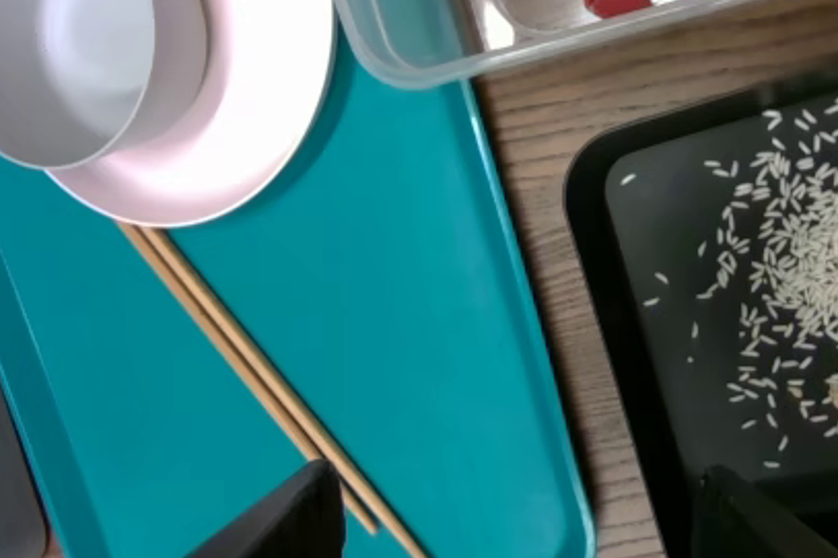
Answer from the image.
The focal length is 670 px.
### Figure out the distance from the fingertips to the white plate at (165,184). Roughly is fine.
0.29 meters

### Figure out the distance from the fingertips to the teal tray at (363,266). Roughly is fine.
0.23 meters

